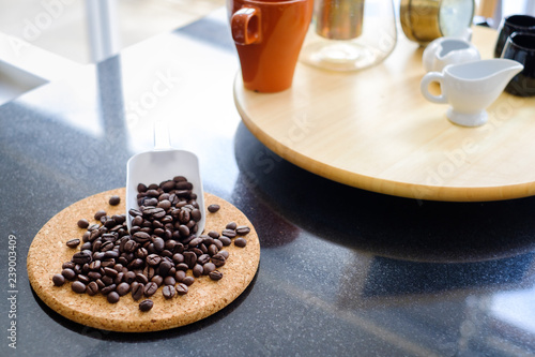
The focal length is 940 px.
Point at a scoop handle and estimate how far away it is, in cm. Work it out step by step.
Pixel: (162, 134)
Edge pixels: (159, 118), (163, 149)
Apparent size = √((163 - 159)² + (149 - 118)²) = 31 px
True size ≈ 2.9 cm
Depth = focal length · true size / apparent size = 940 · 2.9 / 31 = 87.9 cm
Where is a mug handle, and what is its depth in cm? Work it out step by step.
Pixel: (246, 26)
Edge pixels: (245, 44), (247, 6)
Apparent size = √((247 - 245)² + (44 - 6)²) = 38 px
True size ≈ 3.6 cm
Depth = focal length · true size / apparent size = 940 · 3.6 / 38 = 89.1 cm
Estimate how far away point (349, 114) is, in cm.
94.4
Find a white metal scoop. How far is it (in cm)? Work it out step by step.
Pixel: (163, 170)
Edge pixels: (135, 154), (203, 194)
Apparent size = √((203 - 135)² + (194 - 154)²) = 79 px
True size ≈ 7.3 cm
Depth = focal length · true size / apparent size = 940 · 7.3 / 79 = 86.9 cm
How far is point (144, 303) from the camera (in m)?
0.73
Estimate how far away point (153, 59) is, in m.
1.14
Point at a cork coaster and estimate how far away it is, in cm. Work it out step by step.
Pixel: (126, 306)
Edge pixels: (28, 269), (253, 276)
Apparent size = √((253 - 28)² + (276 - 269)²) = 225 px
True size ≈ 18.2 cm
Depth = focal length · true size / apparent size = 940 · 18.2 / 225 = 76.0 cm
